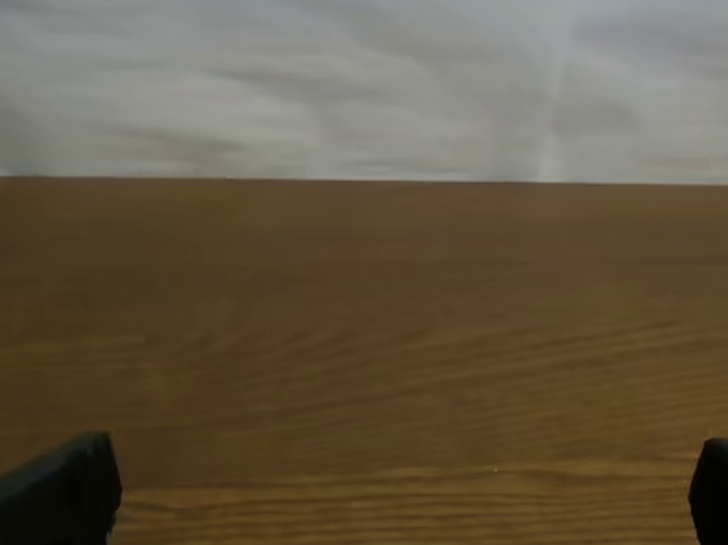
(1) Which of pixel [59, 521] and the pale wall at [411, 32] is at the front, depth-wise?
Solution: pixel [59, 521]
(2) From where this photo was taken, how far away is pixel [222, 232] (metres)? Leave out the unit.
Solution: 0.529
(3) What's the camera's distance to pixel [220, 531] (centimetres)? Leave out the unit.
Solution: 28.2
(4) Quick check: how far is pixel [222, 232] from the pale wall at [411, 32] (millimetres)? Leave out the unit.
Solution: 263
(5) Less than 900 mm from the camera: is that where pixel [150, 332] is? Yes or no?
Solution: yes
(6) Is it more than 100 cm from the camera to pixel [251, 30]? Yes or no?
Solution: no
